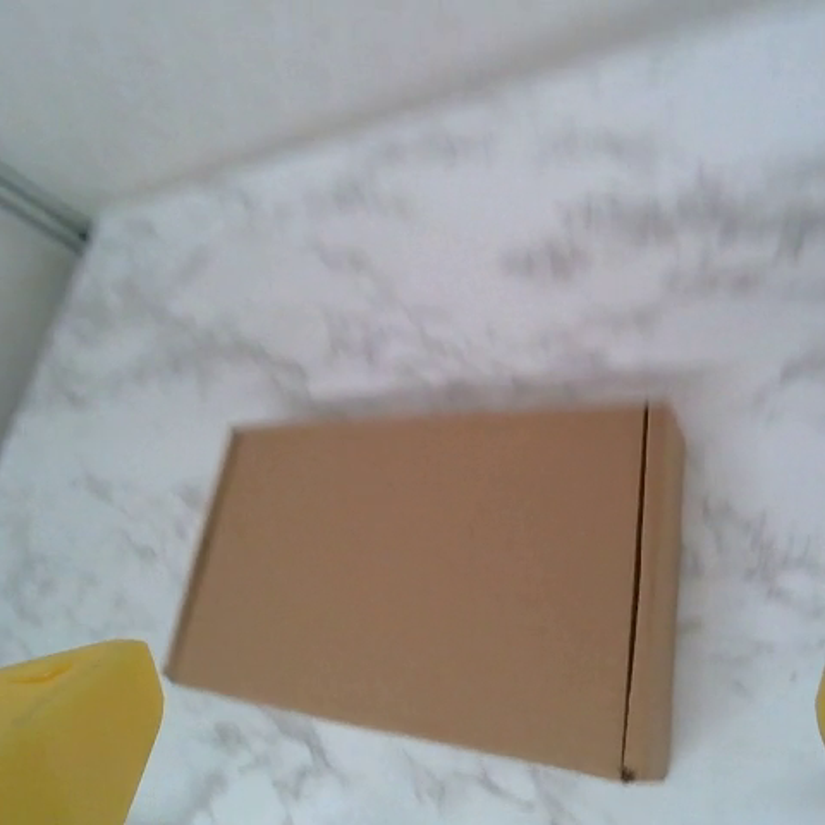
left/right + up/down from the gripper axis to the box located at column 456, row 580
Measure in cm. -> left by 1.6, then down by 13.2
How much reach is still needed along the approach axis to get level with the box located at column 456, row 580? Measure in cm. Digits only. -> 19.1
